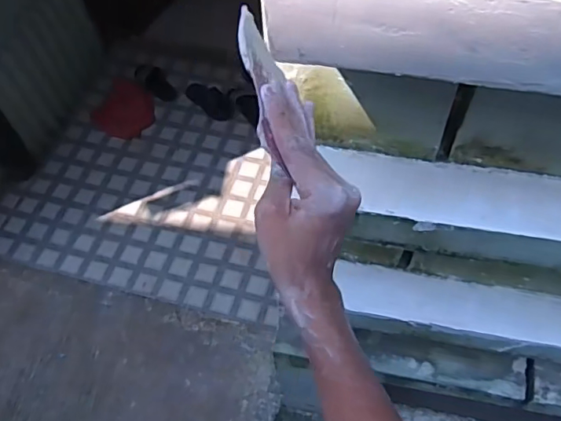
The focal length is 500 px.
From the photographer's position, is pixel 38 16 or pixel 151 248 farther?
pixel 38 16

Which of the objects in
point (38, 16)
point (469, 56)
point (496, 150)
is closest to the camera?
point (469, 56)

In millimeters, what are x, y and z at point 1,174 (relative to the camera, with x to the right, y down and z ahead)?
(-1090, -122, 2026)

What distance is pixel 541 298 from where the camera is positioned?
84.0 centimetres

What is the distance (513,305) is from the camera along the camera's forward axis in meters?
0.839

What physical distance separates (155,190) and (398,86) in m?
1.655

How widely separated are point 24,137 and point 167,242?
725mm

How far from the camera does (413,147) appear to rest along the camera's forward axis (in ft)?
2.082

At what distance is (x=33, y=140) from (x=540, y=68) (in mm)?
2113

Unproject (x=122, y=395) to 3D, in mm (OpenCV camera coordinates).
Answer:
(-522, 619, 1599)

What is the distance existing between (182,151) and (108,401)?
108.0 cm

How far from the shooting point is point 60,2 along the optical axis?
2182 millimetres

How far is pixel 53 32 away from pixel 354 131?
191.6cm

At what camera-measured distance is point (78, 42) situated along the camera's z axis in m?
2.287

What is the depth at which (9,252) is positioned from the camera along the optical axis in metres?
1.924

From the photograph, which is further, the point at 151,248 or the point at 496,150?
the point at 151,248

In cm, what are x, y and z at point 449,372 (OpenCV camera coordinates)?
(36.7, 35.8, 105.1)

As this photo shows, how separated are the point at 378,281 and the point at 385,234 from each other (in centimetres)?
24.8

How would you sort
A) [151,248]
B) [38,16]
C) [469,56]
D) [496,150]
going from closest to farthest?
[469,56], [496,150], [151,248], [38,16]

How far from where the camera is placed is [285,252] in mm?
374

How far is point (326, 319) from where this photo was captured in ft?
1.256

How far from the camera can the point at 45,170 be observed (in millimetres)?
2134

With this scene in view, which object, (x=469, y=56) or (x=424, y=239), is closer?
(x=469, y=56)
